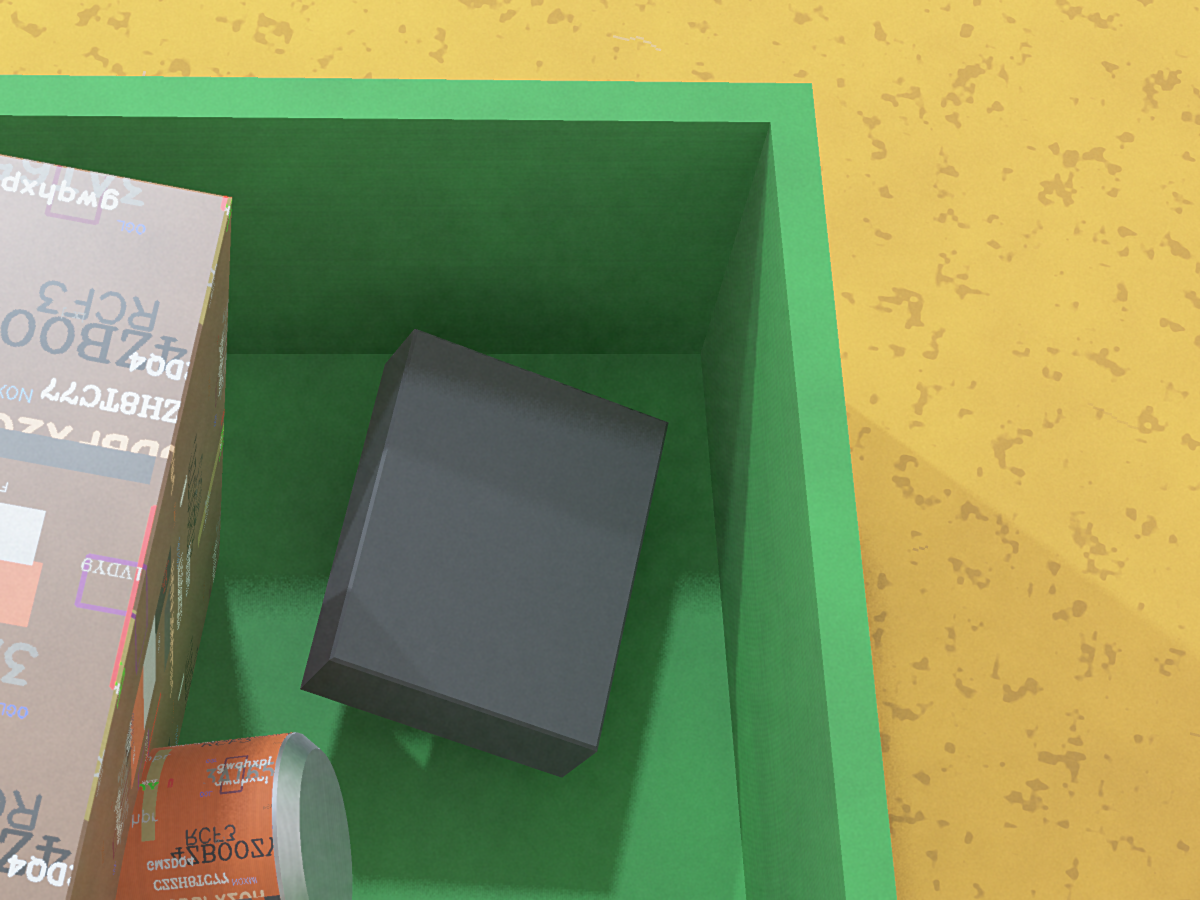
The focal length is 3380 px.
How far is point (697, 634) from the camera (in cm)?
86.7
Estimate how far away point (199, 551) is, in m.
0.791
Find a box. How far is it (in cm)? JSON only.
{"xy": [487, 556], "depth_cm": 81.6}
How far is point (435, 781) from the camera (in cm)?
84.1
